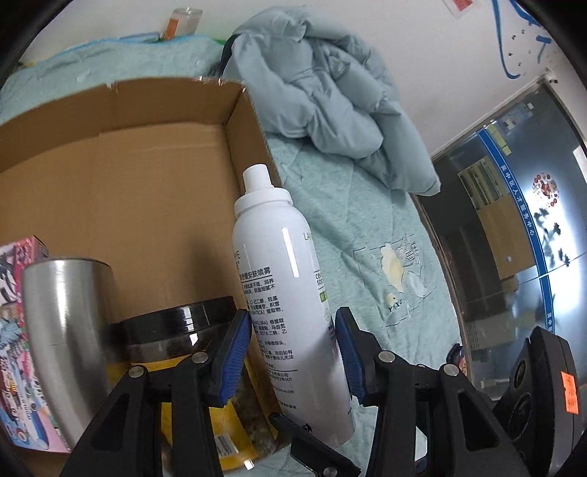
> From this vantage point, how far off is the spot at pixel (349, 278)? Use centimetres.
Around 29.4 cm.
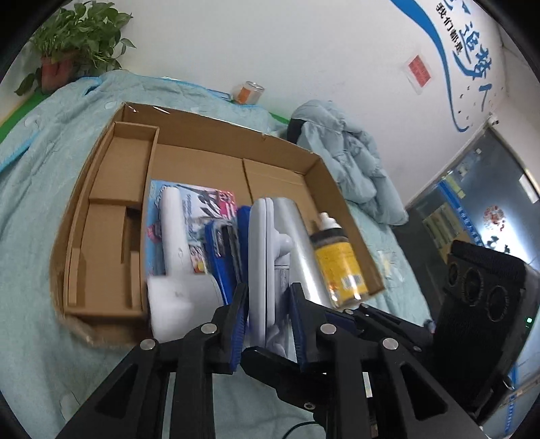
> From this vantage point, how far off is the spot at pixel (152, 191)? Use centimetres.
Around 23.6 cm.
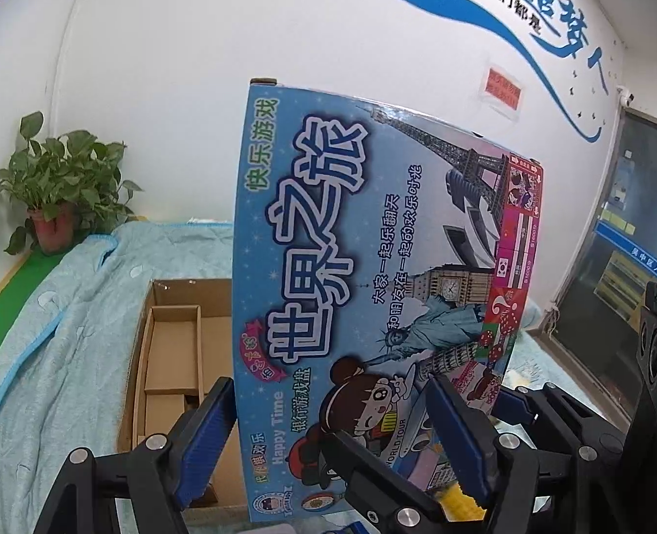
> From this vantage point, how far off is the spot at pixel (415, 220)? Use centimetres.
Around 9.6 cm.
